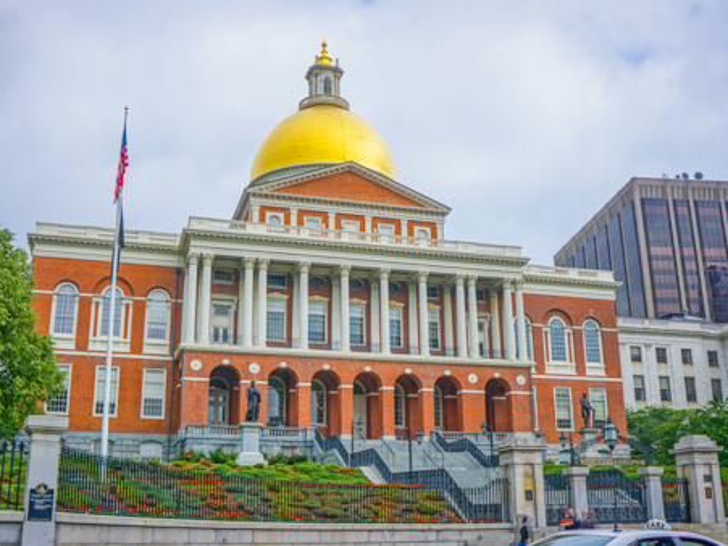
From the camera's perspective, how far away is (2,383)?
3504 cm

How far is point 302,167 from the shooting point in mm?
56738

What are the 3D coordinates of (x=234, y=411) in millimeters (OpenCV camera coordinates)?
(-7380, 7883, 47359)

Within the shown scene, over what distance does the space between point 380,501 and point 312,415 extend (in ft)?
87.6

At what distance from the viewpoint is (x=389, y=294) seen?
5267 centimetres

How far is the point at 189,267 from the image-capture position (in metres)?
47.2

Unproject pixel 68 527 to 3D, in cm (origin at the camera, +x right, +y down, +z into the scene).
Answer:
(-597, 514, 1668)

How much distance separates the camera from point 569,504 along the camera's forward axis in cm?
2402

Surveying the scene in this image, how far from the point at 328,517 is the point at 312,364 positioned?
2491cm

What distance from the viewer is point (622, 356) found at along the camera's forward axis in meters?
70.8

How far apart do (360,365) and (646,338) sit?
33994 mm

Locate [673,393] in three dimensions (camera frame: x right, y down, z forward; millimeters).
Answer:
(26359, 10231, 71305)

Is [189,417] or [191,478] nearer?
[191,478]

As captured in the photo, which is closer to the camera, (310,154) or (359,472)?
(359,472)

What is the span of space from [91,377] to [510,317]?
25.2m

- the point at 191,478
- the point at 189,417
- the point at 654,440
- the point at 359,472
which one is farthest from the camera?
the point at 654,440

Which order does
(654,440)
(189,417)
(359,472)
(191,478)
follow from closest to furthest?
(191,478)
(359,472)
(189,417)
(654,440)

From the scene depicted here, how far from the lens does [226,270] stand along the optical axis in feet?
164

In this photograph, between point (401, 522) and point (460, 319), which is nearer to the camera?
point (401, 522)

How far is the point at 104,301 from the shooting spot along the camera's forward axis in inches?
1907

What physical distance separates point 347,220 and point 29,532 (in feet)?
130

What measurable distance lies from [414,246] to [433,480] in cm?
2410

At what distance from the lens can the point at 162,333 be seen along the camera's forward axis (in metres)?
48.8
